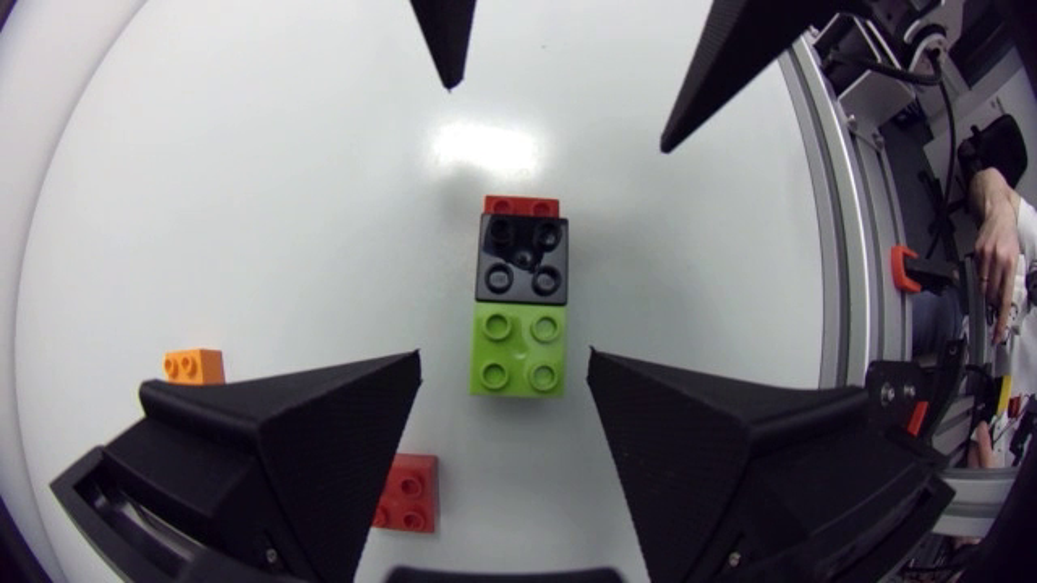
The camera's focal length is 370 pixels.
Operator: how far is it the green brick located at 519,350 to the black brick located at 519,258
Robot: About 31 mm
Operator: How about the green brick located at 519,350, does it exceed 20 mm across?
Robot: Yep
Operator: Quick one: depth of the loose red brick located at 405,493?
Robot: About 122 mm
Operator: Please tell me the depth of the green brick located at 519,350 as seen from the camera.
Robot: About 119 mm
